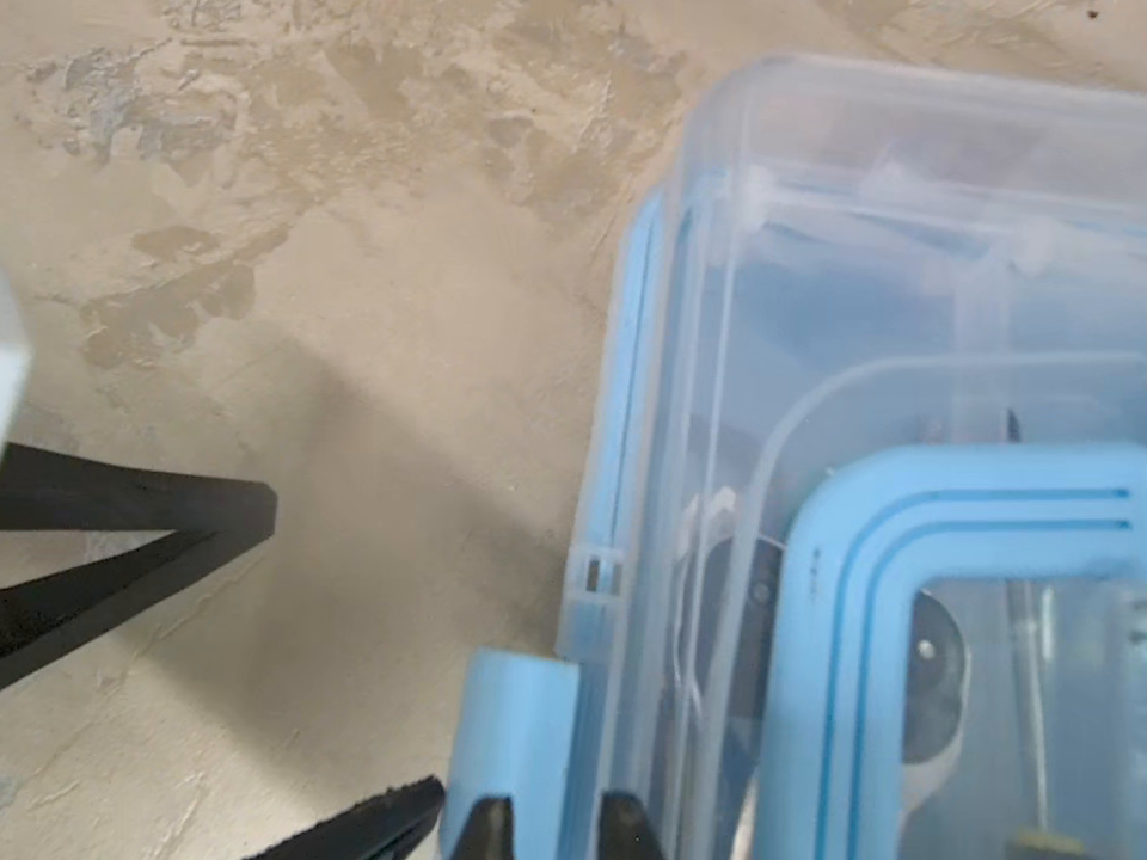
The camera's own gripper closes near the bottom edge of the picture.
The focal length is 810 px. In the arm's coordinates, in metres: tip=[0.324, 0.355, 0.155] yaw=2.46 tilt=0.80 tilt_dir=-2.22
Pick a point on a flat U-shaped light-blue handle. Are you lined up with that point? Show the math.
Flat U-shaped light-blue handle: at (971, 515)
Going straight down, the gripper lands at: (554, 815)
Gap right in the image ≈ 0.062 m
Gap up in the image ≈ 0.040 m
Image right, in the arm's axes = (cos(yaw), sin(yaw)) = (cos(2.46), sin(2.46)) = (-0.777, 0.630)
Image up, in the arm's axes = (-sin(yaw), cos(yaw)) = (-0.630, -0.777)
Move = gap right × image right + gap up × image up = 0.062 × (-0.777, 0.630) + 0.040 × (-0.630, -0.777) = (-0.073, 0.008) m
Goal = tip + move = (0.324, 0.355) + (-0.073, 0.008) = (0.251, 0.363) m
Length of the move = √((-0.073)² + 0.008²) = 0.073 m
Lined up (within 0.02 m)? 0.073 ≥ 0.02, so no
